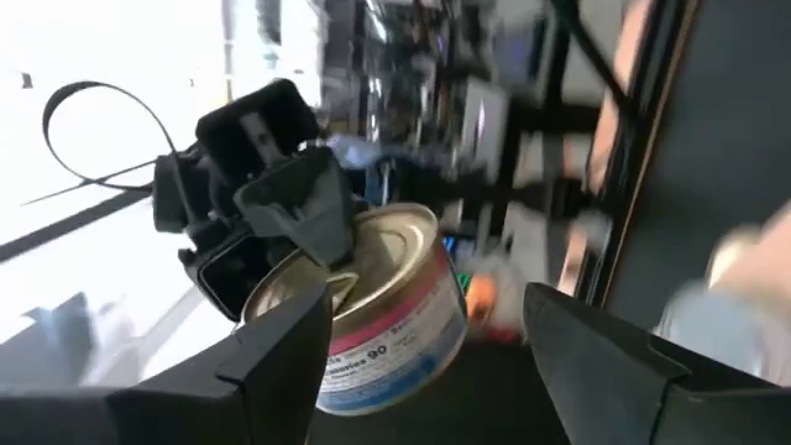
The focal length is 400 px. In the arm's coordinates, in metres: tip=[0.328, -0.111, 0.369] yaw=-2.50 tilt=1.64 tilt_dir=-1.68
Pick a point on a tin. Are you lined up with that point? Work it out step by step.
Tin: pixel (383, 308)
Where the gripper would land if it went straight down: right of the image
Error right in the image ≈ 0.000 m
Error up in the image ≈ 0.023 m
Image right, in the arm's axes = (cos(yaw), sin(yaw)) = (cos(-2.50), sin(-2.50)) = (-0.801, -0.598)
Image up, in the arm's axes = (-sin(yaw), cos(yaw)) = (0.598, -0.801)
Move = error right × image right + error up × image up = 0.000 × (-0.801, -0.598) + 0.023 × (0.598, -0.801) = (0.014, -0.018) m
Target = tip + move = (0.328, -0.111) + (0.014, -0.018) = (0.342, -0.129) m
Distance to move = √(0.014² + (-0.018)²) = 0.023 m
Lined up (within 0.02 m)? 0.023 ≥ 0.02, so no
